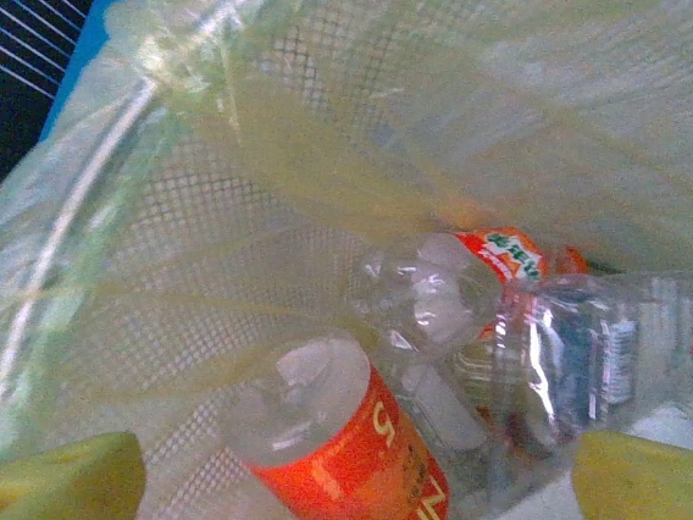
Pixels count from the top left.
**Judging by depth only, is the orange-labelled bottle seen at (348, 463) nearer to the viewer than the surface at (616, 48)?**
No.

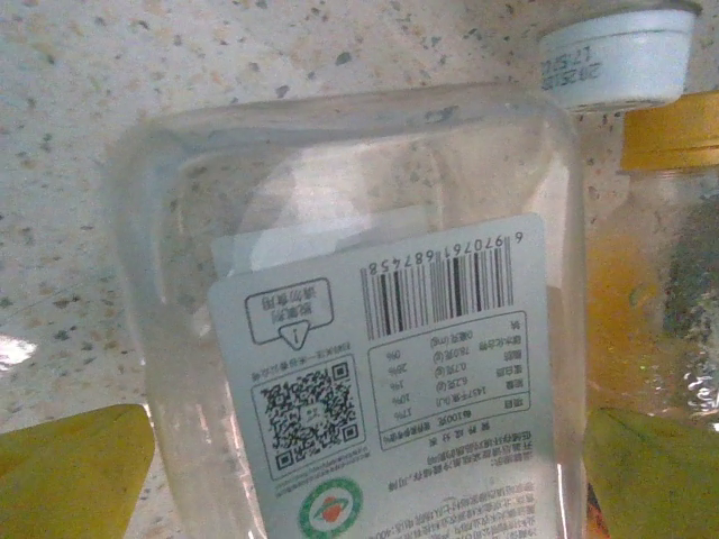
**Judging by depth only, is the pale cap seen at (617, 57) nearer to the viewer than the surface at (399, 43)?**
Yes.

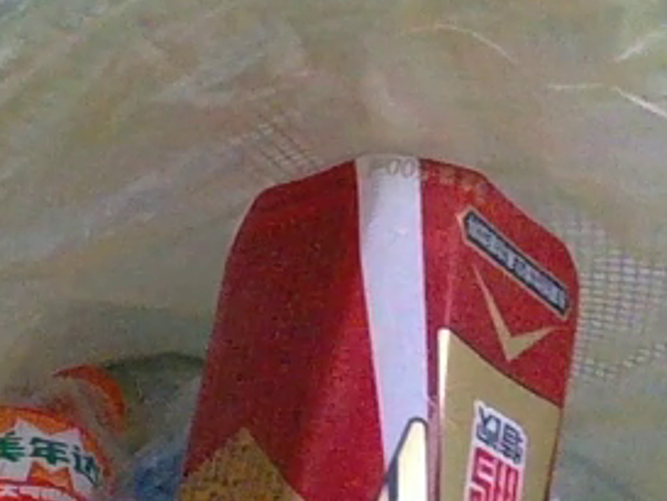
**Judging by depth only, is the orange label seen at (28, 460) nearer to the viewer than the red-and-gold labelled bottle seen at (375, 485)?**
No.

